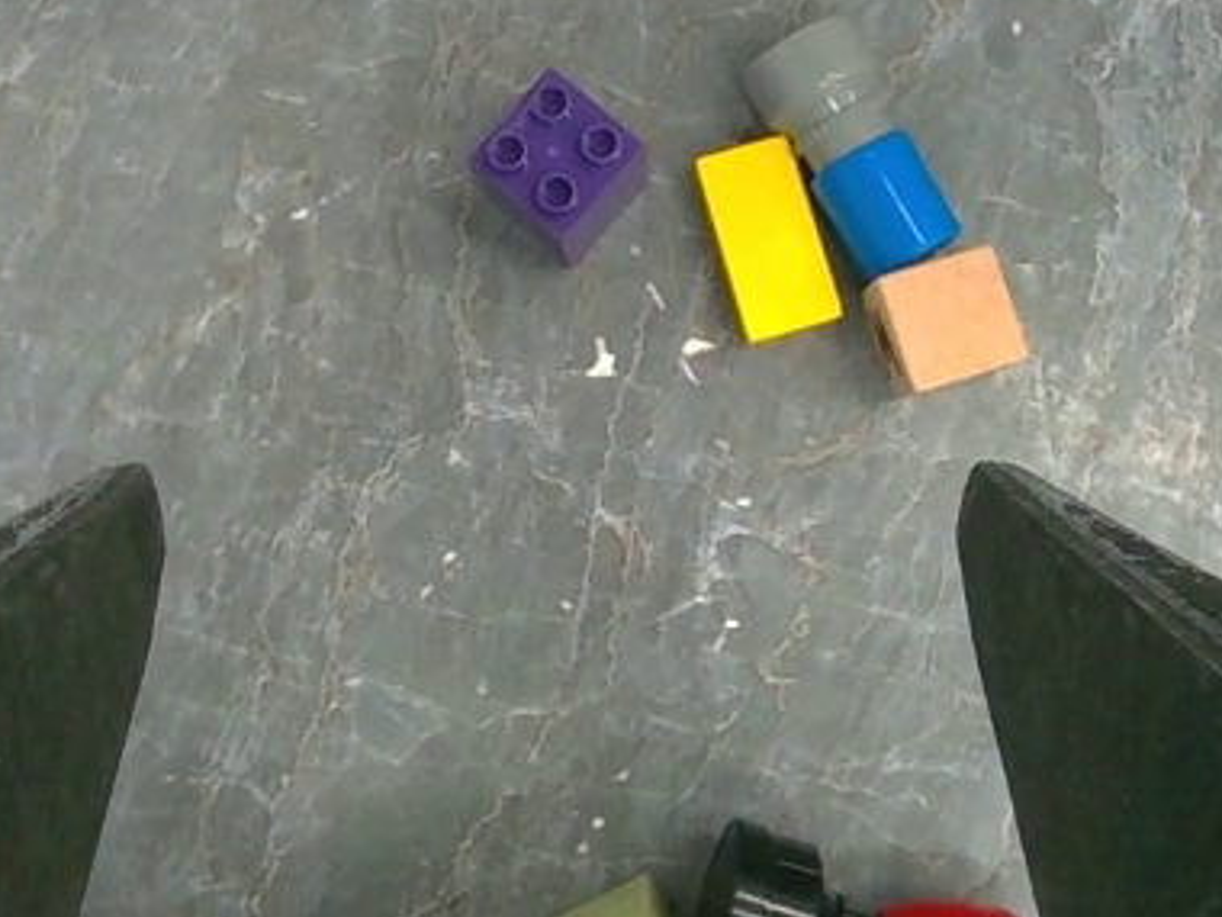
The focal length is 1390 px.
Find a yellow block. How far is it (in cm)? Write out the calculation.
Location: (757, 194)
Edge pixels: (740, 145), (796, 330)
Span in the image = √((796 − 740)² + (330 − 145)²) = 193 px
Real span ≈ 5.0 cm
Depth = focal length × real span ÷ span in the image = 1390 × 5.0 ÷ 193 = 36.0 cm
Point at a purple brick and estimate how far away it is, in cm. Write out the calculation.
Location: (557, 162)
Edge pixels: (517, 216), (609, 112)
Span in the image = √((609 − 517)² + (216 − 112)²) = 139 px
Real span ≈ 3.3 cm
Depth = focal length × real span ÷ span in the image = 1390 × 3.3 ÷ 139 = 33.0 cm
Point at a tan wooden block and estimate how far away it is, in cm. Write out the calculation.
Location: (947, 326)
Edge pixels: (881, 341), (1012, 298)
Span in the image = √((1012 − 881)² + (341 − 298)²) = 138 px
Real span ≈ 3.3 cm
Depth = focal length × real span ÷ span in the image = 1390 × 3.3 ÷ 138 = 33.2 cm
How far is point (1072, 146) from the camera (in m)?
0.369
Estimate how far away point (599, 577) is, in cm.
36.2
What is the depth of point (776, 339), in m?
0.361
